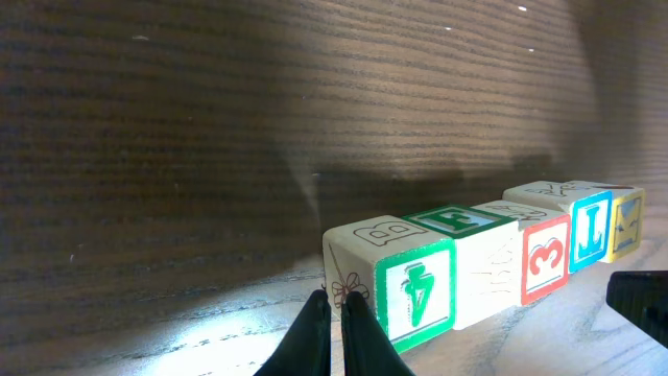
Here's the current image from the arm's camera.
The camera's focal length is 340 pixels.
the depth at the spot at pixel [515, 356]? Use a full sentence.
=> In camera coordinates, the spot at pixel [515, 356] has a depth of 18.2 centimetres.
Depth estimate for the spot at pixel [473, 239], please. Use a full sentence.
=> Along the camera's viewing axis, the spot at pixel [473, 239] is 10.0 centimetres out.
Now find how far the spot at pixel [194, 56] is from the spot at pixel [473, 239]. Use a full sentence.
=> Measured point to point, the spot at pixel [473, 239] and the spot at pixel [194, 56] are 9.3 centimetres apart.
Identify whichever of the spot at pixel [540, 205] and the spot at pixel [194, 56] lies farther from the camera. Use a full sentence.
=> Of the spot at pixel [540, 205] and the spot at pixel [194, 56], the one with the larger depth is the spot at pixel [540, 205].
